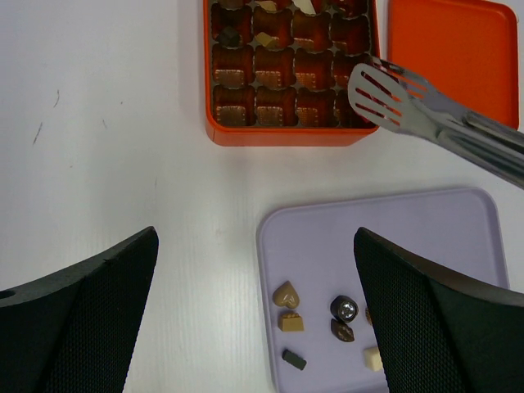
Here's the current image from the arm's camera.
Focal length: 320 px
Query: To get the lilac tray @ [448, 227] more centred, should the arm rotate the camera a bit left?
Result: no
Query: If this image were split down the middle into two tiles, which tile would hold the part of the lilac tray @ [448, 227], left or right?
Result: right
